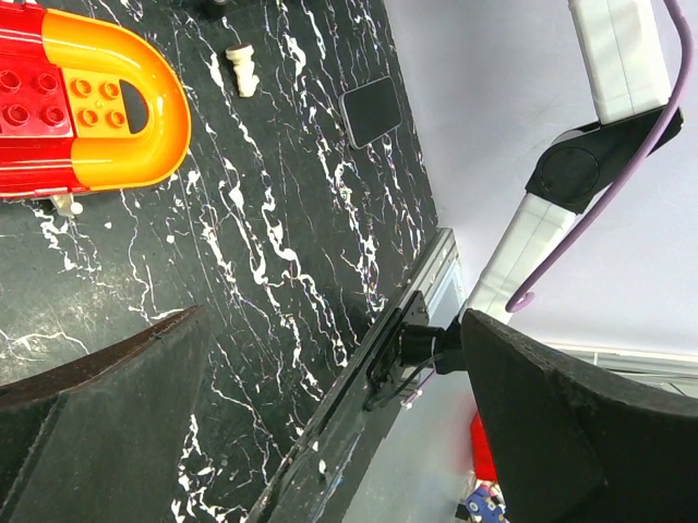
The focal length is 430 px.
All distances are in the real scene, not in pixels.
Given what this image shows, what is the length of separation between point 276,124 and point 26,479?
0.408 metres

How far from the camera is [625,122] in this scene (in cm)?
38.0

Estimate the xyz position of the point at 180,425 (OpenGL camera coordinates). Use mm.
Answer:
(-46, -46, -121)

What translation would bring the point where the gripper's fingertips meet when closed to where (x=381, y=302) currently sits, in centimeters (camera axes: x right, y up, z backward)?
(5.9, -3.5, -46.2)

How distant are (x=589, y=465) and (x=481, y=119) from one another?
68.5 centimetres

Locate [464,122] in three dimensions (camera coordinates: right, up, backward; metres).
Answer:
(0.201, 0.233, -0.694)

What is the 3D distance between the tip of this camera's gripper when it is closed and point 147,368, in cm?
6.6

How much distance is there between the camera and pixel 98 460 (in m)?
0.081

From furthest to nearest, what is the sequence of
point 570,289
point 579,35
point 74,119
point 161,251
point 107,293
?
point 570,289, point 579,35, point 161,251, point 107,293, point 74,119

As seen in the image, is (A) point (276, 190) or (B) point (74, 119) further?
(A) point (276, 190)

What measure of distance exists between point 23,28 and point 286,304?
0.297 meters

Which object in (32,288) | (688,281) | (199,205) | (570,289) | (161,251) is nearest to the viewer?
(32,288)

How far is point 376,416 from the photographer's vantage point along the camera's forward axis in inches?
23.45

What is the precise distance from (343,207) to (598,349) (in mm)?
627

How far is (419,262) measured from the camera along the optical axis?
73.3 centimetres

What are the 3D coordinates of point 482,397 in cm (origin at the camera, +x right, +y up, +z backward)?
(4.2, -4.0, -12.7)

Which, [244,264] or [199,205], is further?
[244,264]

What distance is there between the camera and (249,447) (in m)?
0.396

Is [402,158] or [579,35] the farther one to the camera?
[402,158]

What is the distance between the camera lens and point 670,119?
1.173 ft

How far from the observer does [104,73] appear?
9.64 inches

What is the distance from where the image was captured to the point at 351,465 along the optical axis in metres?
0.541

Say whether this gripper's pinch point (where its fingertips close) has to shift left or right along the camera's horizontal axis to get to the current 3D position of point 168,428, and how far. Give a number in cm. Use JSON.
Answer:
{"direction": "left", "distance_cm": 4.4}

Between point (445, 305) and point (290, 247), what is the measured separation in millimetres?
457

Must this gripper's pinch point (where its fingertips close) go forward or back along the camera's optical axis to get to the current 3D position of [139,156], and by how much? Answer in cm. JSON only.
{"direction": "forward", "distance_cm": 11.8}

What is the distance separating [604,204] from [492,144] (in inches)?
12.71

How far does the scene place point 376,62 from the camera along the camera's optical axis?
60.6 cm
